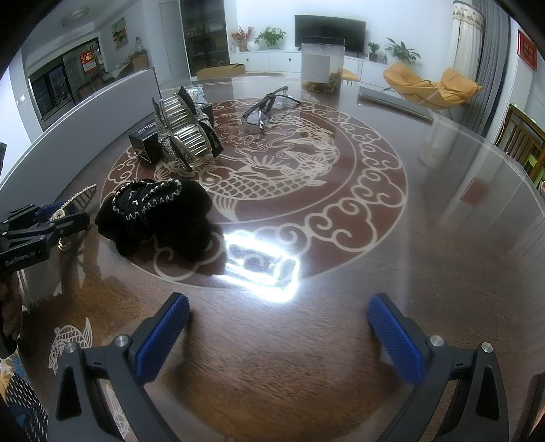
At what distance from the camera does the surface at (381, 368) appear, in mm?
about 87 millimeters
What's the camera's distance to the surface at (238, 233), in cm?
about 15.1 centimeters
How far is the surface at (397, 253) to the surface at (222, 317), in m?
about 0.128 meters
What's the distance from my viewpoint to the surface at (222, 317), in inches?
about 4.4 inches
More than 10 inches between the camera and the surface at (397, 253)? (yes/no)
no
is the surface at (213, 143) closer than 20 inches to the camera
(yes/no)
yes
